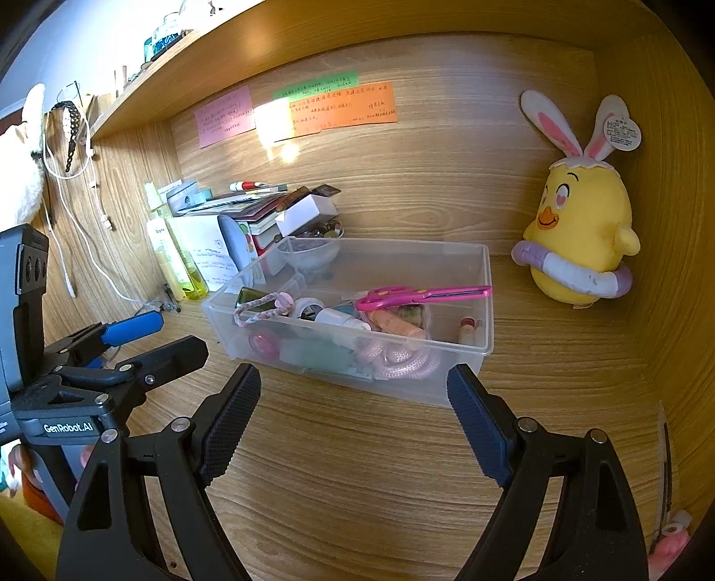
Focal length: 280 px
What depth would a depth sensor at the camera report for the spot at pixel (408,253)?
0.308 m

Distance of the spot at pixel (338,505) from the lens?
0.148 m

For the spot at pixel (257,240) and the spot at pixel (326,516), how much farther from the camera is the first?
0.252 m

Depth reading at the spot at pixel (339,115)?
0.350 m

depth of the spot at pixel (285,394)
0.241 m

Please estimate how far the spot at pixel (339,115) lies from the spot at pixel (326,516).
0.469 m

